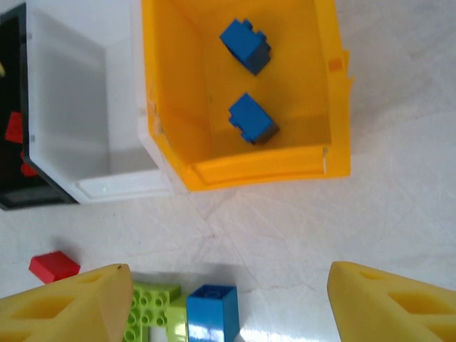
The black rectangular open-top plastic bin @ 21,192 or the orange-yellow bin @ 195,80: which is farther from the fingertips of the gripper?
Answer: The black rectangular open-top plastic bin.
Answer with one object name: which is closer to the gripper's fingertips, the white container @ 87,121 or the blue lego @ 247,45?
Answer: The blue lego.
